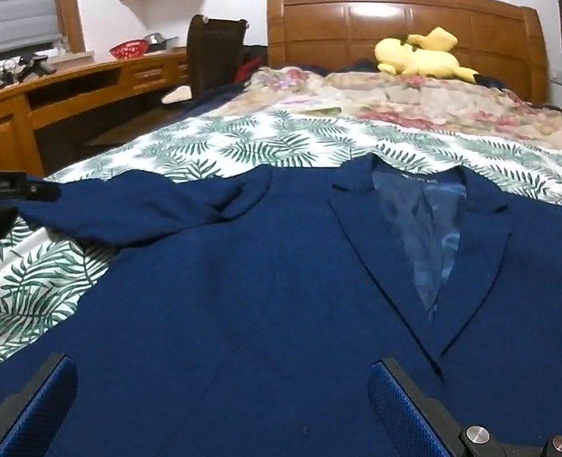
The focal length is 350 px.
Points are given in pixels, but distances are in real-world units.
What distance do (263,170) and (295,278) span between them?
208 millimetres

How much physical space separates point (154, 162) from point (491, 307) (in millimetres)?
524

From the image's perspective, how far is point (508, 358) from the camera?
0.171m

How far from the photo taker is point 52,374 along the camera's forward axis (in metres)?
0.079

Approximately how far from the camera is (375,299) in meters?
0.232

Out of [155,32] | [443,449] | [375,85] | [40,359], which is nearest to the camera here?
[443,449]

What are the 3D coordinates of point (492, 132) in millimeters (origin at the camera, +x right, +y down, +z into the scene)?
(540, -244, 740)

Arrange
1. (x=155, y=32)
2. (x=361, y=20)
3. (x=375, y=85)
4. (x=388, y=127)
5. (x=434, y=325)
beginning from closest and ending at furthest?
(x=434, y=325) < (x=388, y=127) < (x=375, y=85) < (x=361, y=20) < (x=155, y=32)

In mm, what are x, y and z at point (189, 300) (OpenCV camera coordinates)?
(-59, 47, 219)

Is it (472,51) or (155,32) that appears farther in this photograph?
(155,32)

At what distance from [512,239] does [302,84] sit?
1.235 meters

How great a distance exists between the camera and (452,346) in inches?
7.46

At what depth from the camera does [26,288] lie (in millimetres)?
256

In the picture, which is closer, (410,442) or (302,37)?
(410,442)

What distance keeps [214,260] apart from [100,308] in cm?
9.3

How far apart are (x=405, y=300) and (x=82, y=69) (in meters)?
1.414

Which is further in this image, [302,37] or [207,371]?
[302,37]

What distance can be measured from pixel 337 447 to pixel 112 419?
0.362 feet

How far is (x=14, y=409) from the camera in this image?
0.198ft

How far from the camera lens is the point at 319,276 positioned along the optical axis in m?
0.255

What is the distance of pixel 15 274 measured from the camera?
0.275 metres

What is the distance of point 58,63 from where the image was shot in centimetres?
132.6

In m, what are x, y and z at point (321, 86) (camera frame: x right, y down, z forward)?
(0.179, -0.569, 1.329)
